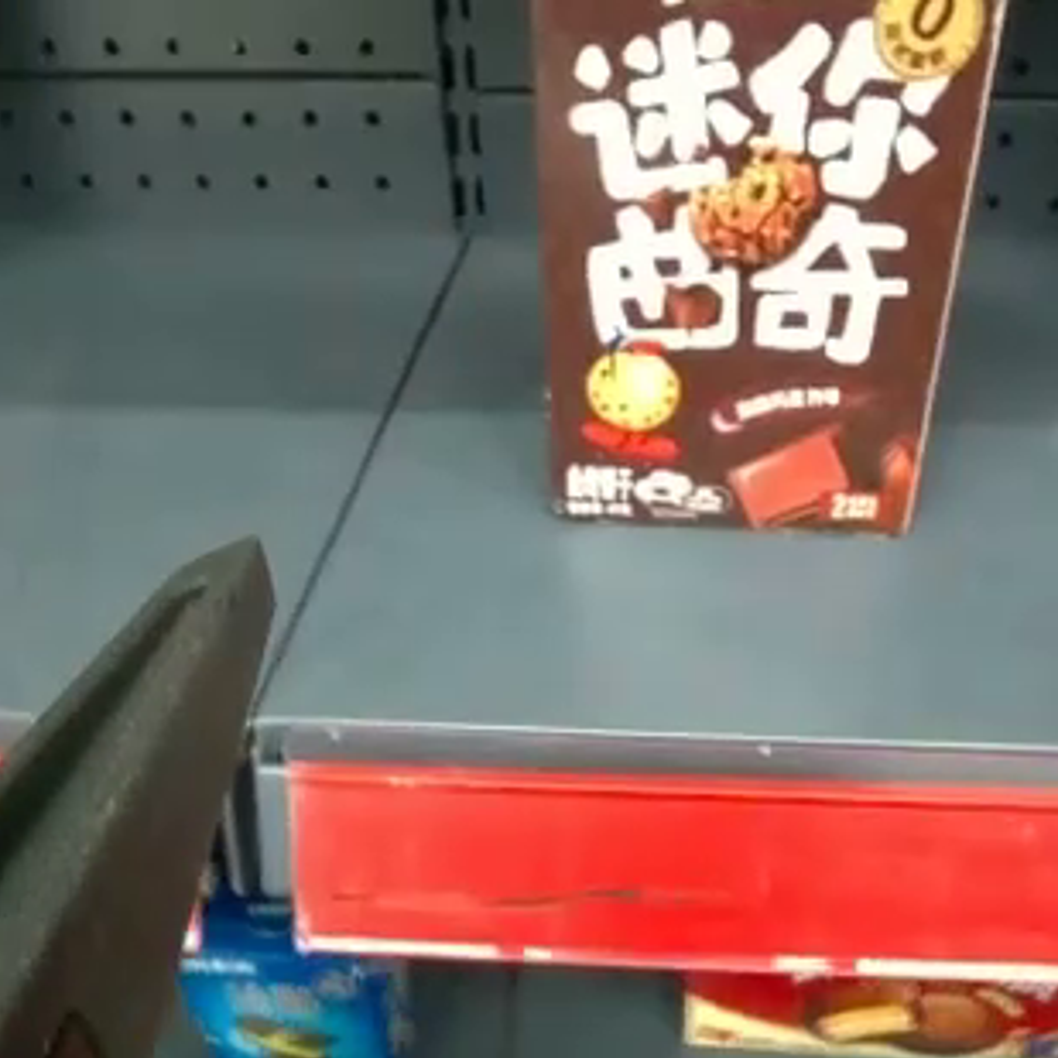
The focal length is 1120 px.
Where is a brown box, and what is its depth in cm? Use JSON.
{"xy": [758, 124], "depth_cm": 23.1}
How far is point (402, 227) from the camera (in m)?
0.454
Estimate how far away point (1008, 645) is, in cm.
25.3
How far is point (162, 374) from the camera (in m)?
0.352
